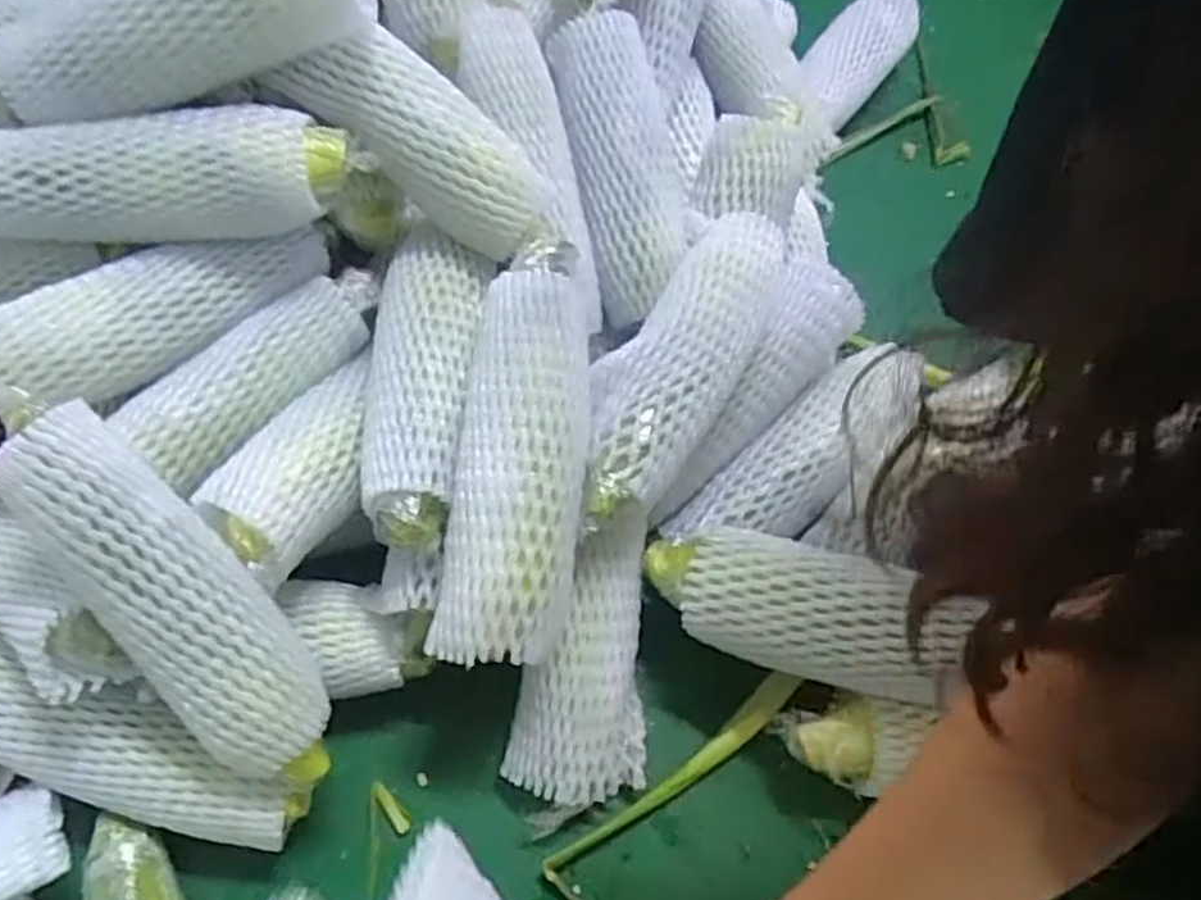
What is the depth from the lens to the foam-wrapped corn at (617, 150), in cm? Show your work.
Opposite edges: (585, 13), (652, 310)
Real size parallel to the image plane: about 21.7 cm
Size in the image = sqrt((652 - 585)^2 + (310 - 13)^2) = 304 px
Focal length: about 810 px
Distance from the camera = focal length * real size / size in the image = 810 * 21.7 / 304 = 57.8 cm
